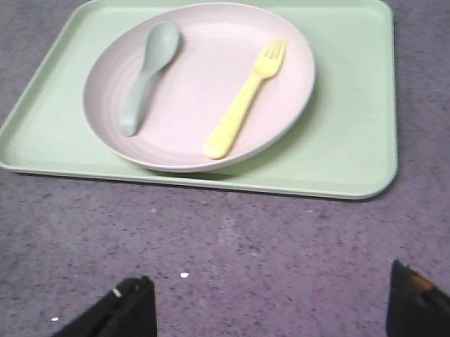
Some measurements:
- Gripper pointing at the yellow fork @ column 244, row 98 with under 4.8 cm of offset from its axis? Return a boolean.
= True
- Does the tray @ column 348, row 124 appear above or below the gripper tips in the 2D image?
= Above
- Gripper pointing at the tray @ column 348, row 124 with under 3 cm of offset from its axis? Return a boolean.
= False
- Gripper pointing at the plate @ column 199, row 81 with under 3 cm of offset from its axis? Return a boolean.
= False
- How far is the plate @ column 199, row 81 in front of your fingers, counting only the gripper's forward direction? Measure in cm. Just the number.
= 35.2
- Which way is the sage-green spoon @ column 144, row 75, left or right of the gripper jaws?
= left
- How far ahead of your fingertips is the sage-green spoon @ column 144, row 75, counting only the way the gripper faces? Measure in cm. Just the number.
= 36.5
